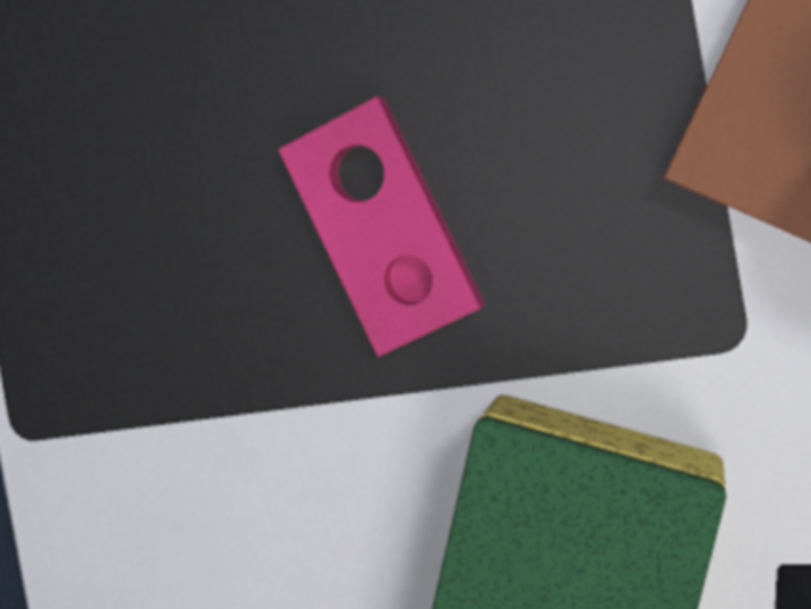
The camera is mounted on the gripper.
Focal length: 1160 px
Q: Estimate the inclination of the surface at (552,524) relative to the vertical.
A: 90°.
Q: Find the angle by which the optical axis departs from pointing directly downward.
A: 16°.
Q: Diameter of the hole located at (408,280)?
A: 1.6 centimetres.
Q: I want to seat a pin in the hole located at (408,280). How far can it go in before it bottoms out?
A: 0.8 centimetres.
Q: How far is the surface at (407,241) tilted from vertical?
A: 90°.
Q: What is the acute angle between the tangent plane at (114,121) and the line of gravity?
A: 90°.
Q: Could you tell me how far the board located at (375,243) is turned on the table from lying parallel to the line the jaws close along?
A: 64°.
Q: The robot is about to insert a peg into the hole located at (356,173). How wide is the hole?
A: 1.8 centimetres.
